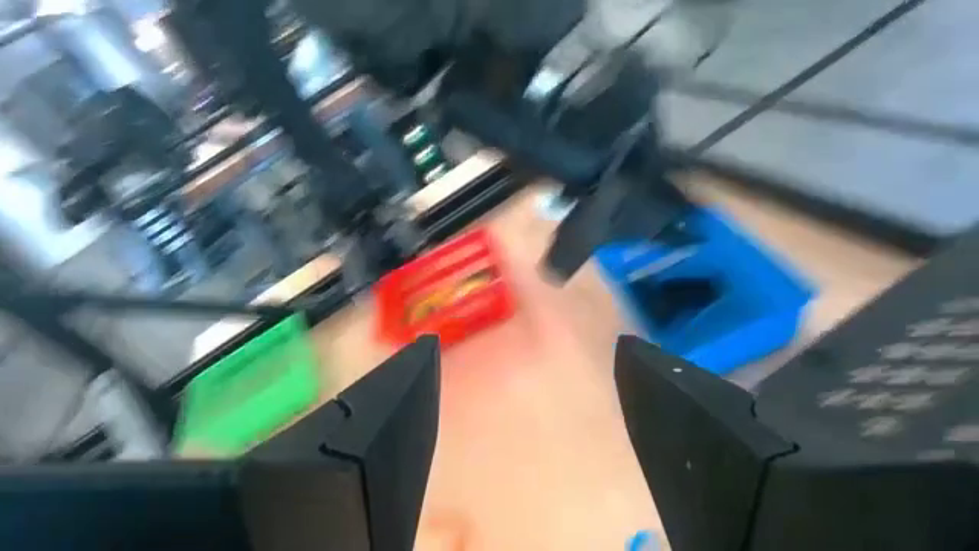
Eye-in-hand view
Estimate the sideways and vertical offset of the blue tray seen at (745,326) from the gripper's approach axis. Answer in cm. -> 16.8 to the right, 10.0 down
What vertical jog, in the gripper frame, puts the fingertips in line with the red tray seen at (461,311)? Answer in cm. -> 16.3 down
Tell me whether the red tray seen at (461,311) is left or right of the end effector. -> left
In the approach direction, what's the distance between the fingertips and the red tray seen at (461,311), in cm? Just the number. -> 37.0
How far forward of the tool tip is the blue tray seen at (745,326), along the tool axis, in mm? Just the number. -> 212
